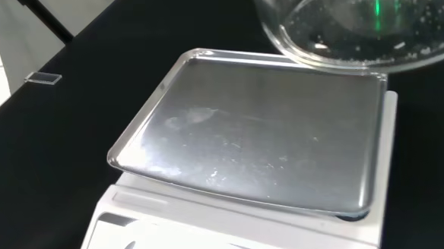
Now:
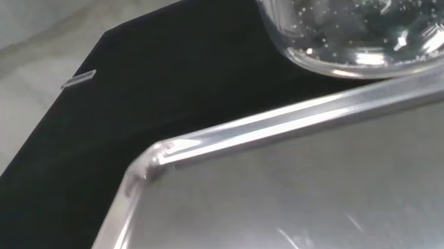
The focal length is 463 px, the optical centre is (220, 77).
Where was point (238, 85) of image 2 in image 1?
[248, 29]
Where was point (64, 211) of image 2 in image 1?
[123, 65]
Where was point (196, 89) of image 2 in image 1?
[222, 21]
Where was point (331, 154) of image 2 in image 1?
[281, 85]
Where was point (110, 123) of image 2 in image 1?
[161, 23]
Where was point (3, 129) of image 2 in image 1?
out of view
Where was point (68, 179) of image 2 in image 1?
[128, 48]
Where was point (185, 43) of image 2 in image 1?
out of view
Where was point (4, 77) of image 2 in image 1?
out of view
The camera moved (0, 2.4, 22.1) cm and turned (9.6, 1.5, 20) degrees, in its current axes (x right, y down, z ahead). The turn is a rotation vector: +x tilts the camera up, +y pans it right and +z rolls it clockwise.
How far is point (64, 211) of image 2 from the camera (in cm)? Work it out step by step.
In image 1: (123, 65)
Lens distortion: small
With the camera's turn undone = (123, 65) rotated by (-9.6, -1.5, -20) degrees = (124, 179)
Shift in x = 124 − 64 = 60 px
Pixels from centre = 124 − 220 = -96 px
Depth = (focal length × move right − pixels from centre × move ahead) ÷ shift = (463 × 0 − (-96) × 22.1) ÷ 60 = (0 − (-2121.6)) ÷ 60 = 2121.6 ÷ 60 = 35.4 cm
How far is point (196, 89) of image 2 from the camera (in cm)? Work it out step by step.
In image 1: (222, 21)
Lens distortion: small
With the camera's turn undone = (222, 21) rotated by (-9.6, -1.5, -20) degrees = (204, 102)
Shift in y = 102 − 89 = 13 px
Pixels from centre = 102 − 77 = 25 px
Depth = (focal length × move down − pixels from centre × move ahead) ÷ shift = (463 × 2.4 − 25 × 22.1) ÷ 13 = (1111.2 − 552.5) ÷ 13 = 558.7 ÷ 13 = 43.0 cm
